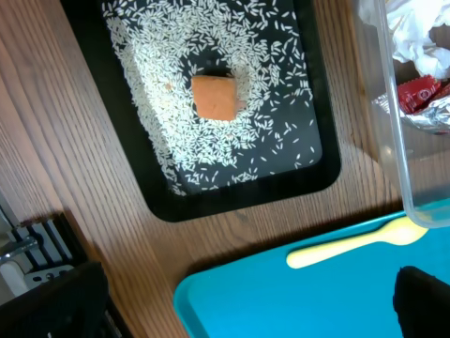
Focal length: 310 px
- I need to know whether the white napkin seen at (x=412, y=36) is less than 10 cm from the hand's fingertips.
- no
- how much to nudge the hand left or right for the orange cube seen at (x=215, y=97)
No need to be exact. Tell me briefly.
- 3 cm left.
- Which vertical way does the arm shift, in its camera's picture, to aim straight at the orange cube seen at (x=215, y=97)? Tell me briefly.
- It's up.
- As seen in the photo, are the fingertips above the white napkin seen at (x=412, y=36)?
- No.
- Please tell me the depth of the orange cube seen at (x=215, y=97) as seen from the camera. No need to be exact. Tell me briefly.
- Somewhere near 27 cm.
